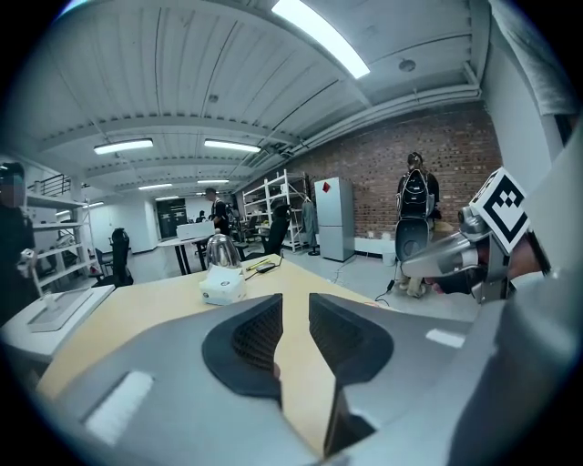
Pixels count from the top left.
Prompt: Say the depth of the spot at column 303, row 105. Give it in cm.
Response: About 186.0 cm

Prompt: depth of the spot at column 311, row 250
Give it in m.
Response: About 3.225 m

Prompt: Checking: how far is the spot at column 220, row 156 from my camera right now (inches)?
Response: About 133.9 in

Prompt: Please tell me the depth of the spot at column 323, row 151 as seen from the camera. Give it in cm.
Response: About 280.8 cm

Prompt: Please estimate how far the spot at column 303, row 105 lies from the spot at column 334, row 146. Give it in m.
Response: About 1.062 m

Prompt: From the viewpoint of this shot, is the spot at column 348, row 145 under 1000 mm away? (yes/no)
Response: No

